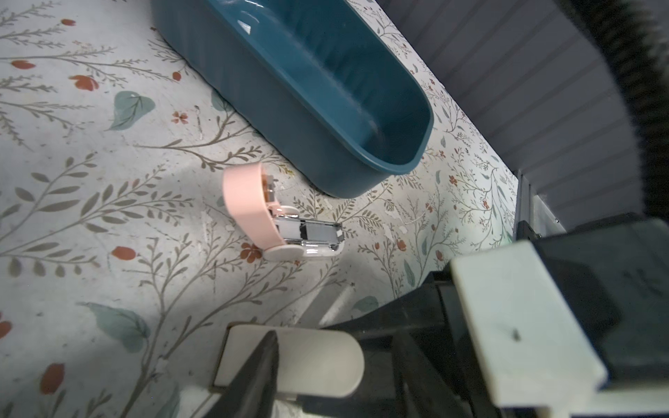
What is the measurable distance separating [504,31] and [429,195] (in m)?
0.432

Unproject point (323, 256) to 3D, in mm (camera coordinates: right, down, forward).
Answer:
(-9, 34, 179)

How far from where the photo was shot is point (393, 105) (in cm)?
27.0

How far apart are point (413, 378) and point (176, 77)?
0.226 metres

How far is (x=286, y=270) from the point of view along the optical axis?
16.0cm

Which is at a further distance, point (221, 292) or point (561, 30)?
point (561, 30)

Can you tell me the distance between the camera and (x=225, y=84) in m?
0.173

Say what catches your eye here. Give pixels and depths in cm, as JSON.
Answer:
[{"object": "stapler", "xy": [285, 221], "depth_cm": 15.0}, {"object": "shiny metal channel", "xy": [312, 231], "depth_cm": 16.3}]

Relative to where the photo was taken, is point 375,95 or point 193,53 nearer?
point 193,53

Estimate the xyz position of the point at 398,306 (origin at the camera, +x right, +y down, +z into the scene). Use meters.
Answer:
(0.034, 0.050, 0.128)

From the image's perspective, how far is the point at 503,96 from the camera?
0.523m

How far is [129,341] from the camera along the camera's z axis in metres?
0.107

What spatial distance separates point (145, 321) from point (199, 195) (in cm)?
6.9

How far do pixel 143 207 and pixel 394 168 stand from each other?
15.2 centimetres

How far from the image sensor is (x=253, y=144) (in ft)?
0.620

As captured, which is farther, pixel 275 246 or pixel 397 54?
pixel 397 54

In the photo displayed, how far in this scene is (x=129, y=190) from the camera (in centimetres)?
13.1

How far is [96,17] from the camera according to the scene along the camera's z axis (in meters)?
0.163
